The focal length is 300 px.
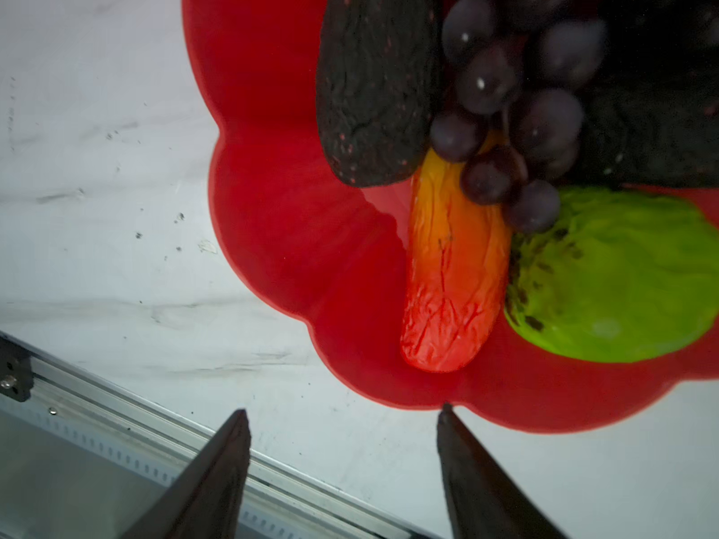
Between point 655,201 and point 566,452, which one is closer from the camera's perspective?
point 655,201

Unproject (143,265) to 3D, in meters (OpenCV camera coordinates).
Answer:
(-0.158, -0.003, 0.210)

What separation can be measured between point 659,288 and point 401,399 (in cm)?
11.1

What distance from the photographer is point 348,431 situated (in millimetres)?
256

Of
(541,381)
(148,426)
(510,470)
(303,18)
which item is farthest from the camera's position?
(148,426)

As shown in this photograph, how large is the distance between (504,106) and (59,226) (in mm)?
287

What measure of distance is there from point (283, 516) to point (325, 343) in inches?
11.12

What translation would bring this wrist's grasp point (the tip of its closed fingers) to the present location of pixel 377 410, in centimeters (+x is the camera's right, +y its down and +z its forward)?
(1.9, 5.5, 14.4)

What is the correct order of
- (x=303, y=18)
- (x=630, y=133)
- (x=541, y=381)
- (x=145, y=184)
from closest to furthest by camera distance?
1. (x=630, y=133)
2. (x=303, y=18)
3. (x=541, y=381)
4. (x=145, y=184)

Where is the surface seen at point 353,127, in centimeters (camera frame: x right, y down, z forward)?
(-0.2, -4.6, 10.3)

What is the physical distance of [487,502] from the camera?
0.068m

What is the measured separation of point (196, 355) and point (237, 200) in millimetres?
167

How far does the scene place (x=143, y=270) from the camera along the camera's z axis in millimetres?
212

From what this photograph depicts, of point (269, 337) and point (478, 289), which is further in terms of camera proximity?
point (269, 337)

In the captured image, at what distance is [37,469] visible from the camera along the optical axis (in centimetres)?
37.0

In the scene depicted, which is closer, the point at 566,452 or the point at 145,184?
the point at 145,184

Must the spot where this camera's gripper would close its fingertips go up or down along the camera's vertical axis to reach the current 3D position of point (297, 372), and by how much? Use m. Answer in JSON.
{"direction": "down", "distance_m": 0.027}

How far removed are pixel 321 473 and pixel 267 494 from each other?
0.078 metres

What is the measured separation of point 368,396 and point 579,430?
0.330 ft

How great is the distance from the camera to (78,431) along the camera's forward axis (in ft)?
1.045

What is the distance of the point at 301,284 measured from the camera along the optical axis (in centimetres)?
15.0

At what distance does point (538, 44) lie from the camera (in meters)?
0.087

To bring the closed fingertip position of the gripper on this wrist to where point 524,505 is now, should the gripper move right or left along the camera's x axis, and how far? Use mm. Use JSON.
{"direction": "right", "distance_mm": 38}

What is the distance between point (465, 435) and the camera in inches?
3.24

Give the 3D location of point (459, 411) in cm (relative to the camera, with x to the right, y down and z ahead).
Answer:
(7.2, 9.7, 22.9)

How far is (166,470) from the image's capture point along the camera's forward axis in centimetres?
32.4

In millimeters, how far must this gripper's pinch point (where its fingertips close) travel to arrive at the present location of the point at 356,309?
72
